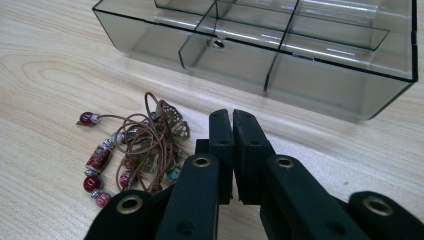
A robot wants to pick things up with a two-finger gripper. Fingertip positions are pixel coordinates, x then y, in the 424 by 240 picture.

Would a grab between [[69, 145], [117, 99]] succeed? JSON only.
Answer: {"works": true}

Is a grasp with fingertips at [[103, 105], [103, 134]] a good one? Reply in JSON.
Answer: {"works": true}

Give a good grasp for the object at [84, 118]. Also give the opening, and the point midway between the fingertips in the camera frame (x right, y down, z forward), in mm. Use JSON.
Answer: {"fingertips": [[93, 140], [98, 103]], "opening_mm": 30, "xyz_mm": [-79, 1, 149]}

